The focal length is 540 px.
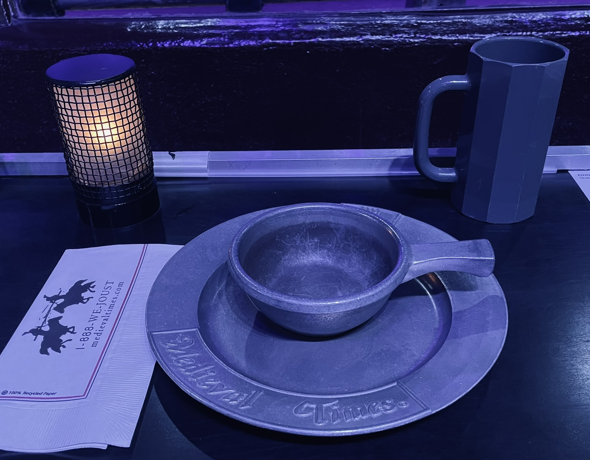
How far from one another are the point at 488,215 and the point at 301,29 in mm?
411

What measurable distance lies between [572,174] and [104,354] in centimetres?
67

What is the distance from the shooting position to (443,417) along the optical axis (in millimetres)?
438

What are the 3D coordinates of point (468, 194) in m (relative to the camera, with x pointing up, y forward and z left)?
(0.04, 0.68, -0.22)

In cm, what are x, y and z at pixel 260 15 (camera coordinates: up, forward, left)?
(35, 90, 6)

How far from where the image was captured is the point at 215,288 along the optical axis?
0.55 metres

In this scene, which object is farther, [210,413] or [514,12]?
[514,12]

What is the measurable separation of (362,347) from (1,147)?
800 millimetres

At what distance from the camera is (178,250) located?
1.94ft

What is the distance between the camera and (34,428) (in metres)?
0.43

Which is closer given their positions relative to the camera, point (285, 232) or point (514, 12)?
point (285, 232)

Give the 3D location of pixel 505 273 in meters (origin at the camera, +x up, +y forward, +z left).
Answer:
(-0.05, 0.60, -0.23)

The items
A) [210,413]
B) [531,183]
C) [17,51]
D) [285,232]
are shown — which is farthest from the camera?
[17,51]

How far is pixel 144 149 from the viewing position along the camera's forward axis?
2.27 feet

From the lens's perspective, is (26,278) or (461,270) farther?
(26,278)

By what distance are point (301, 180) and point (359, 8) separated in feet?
1.09

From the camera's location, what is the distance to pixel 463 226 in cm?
68

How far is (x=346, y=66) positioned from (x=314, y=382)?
564 millimetres

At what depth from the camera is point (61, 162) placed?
0.81 metres

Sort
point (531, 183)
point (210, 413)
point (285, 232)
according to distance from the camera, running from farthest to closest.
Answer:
point (531, 183) > point (285, 232) > point (210, 413)

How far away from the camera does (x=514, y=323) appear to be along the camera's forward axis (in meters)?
0.53

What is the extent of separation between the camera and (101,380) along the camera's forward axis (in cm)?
48

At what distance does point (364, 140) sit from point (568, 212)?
36 cm
